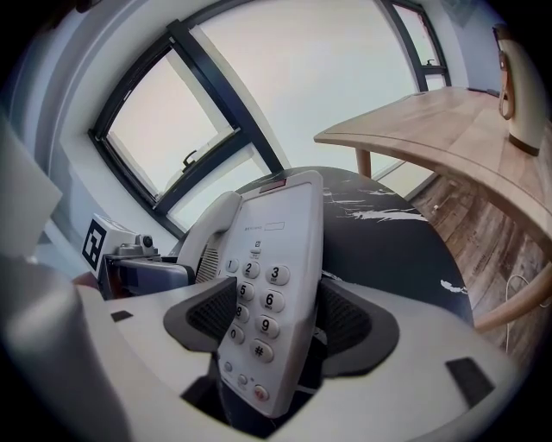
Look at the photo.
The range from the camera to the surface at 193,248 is 11.1 cm.
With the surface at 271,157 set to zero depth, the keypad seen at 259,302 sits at -61.9 cm.
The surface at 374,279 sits 8.8 cm from the camera.
